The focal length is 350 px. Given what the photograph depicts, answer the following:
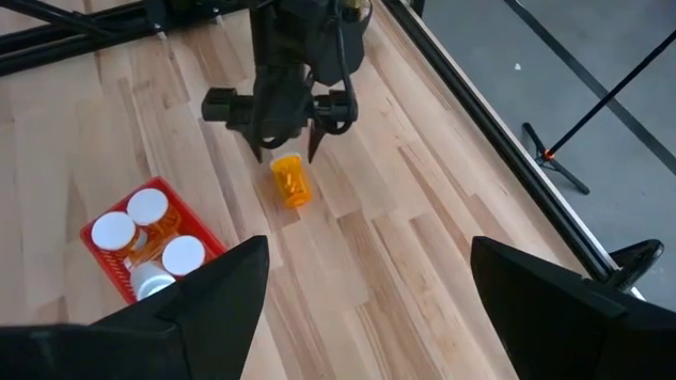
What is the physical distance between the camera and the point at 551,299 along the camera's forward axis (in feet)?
0.236

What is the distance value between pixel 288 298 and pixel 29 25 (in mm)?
689

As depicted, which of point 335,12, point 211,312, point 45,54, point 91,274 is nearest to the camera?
point 211,312

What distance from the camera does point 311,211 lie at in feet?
1.606

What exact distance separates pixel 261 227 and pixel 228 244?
0.160 ft

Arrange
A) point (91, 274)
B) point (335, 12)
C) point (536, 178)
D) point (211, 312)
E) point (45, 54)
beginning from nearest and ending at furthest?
point (211, 312)
point (335, 12)
point (91, 274)
point (536, 178)
point (45, 54)

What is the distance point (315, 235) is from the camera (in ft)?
1.556

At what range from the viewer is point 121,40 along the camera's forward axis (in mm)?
622

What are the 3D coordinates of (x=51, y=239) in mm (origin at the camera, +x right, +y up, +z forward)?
(-386, -67, 467)

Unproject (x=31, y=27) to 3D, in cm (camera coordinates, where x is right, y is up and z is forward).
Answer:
(-55.1, 29.2, 62.6)

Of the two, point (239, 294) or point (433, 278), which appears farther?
point (433, 278)

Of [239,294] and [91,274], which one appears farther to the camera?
[91,274]

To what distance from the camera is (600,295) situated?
2.67 inches

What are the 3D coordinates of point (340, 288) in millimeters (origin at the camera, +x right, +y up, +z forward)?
(3, -126, 444)

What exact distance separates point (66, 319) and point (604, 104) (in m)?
1.426

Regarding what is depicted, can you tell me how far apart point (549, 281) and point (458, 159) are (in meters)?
0.479

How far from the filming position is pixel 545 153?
1414mm

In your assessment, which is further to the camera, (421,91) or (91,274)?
(421,91)

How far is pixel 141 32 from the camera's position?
24.62 inches

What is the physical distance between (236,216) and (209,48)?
335mm

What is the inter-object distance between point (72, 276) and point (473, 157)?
0.579 m

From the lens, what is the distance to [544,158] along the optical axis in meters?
1.422

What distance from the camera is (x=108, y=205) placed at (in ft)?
1.609
